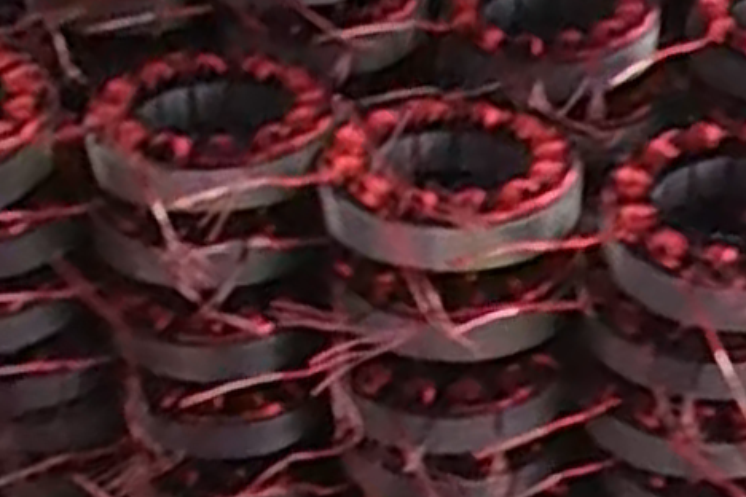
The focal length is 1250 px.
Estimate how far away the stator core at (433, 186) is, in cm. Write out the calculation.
Edges: (317, 184), (583, 184)
Real span ≈ 9.1 cm
Span in pixels = 583 - 317 = 266 px
Depth = focal length × real span / span in pixels = 1250 × 9.1 / 266 = 42.8 cm
